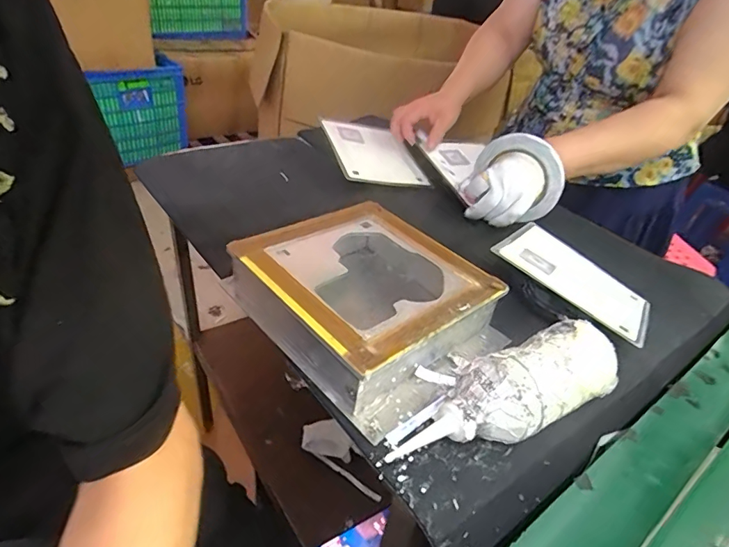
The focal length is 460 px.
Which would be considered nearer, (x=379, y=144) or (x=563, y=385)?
(x=563, y=385)

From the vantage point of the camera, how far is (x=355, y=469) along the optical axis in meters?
0.767

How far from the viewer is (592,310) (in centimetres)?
46.1

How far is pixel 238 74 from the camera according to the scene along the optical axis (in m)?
2.014

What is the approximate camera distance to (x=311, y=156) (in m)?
0.802

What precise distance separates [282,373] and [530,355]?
62.1 cm

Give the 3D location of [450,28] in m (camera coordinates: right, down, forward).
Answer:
(0.235, -0.668, 1.262)

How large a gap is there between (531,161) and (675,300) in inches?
9.71

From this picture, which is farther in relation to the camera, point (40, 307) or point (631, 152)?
point (631, 152)

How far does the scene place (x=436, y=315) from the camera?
0.415 metres

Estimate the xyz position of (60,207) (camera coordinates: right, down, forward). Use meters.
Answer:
(-0.137, -0.030, 0.208)

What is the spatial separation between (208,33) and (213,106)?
41.2cm

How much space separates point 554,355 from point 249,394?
0.645 m

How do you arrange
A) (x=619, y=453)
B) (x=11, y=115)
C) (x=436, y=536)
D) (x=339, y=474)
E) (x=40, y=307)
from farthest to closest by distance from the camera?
(x=339, y=474), (x=619, y=453), (x=436, y=536), (x=40, y=307), (x=11, y=115)

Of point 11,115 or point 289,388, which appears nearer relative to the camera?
point 11,115

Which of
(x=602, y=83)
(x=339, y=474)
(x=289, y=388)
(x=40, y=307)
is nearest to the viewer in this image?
(x=40, y=307)

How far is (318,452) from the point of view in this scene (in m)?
0.785

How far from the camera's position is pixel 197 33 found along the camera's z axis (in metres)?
2.113

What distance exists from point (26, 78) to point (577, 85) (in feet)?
2.418

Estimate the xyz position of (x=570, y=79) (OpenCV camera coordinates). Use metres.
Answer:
(0.322, -0.302, 0.721)

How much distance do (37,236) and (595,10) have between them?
2.460 feet

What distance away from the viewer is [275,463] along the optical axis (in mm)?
773

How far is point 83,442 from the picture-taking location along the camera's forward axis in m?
0.241
